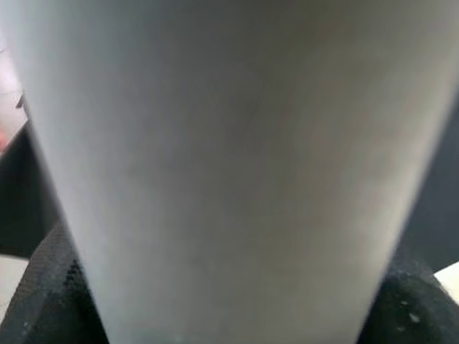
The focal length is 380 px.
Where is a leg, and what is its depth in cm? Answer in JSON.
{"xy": [223, 107], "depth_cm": 4.5}
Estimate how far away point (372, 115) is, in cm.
4.5
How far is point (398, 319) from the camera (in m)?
0.06
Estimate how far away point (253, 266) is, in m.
0.06
